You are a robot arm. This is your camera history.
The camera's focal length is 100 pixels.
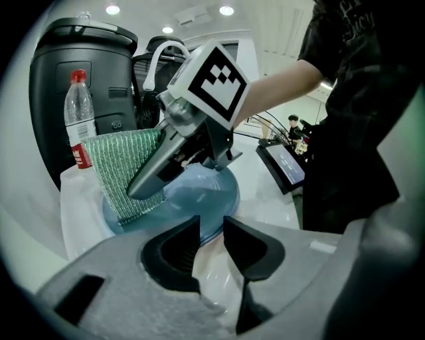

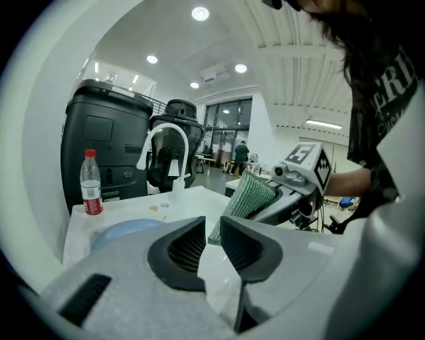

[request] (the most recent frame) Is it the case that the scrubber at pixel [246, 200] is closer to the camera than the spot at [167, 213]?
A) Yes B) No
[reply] A
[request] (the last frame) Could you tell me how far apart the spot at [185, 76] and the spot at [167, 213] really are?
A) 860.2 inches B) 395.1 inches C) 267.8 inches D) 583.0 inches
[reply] C
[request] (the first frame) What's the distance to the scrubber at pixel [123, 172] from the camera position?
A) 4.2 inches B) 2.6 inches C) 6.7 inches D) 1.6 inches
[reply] A
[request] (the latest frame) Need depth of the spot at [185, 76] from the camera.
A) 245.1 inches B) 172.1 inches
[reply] B
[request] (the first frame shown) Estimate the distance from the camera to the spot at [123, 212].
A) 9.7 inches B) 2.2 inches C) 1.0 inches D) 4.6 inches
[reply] D
